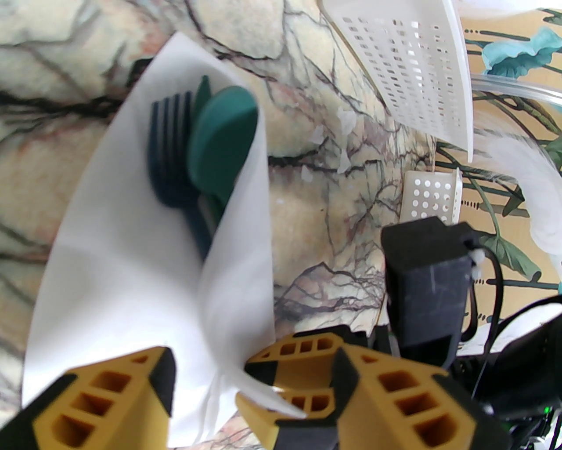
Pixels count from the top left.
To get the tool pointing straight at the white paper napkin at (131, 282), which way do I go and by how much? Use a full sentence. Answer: Lining up the fingers on the white paper napkin means moving them 4.5 cm left and 0.6 cm up.
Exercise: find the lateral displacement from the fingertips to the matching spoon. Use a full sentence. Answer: For the fingers to line up with the matching spoon, the hand should shift 0.6 cm left.
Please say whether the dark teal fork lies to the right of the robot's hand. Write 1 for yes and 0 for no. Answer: 0
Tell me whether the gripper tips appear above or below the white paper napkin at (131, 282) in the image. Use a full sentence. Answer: The gripper tips appear below the white paper napkin at (131, 282) in the image.
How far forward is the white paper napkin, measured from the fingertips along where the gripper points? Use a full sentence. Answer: Only counting the approach direction, the white paper napkin is forward of the fingertip plane by 2.9 cm.
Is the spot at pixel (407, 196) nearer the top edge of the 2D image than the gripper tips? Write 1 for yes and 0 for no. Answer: 1.
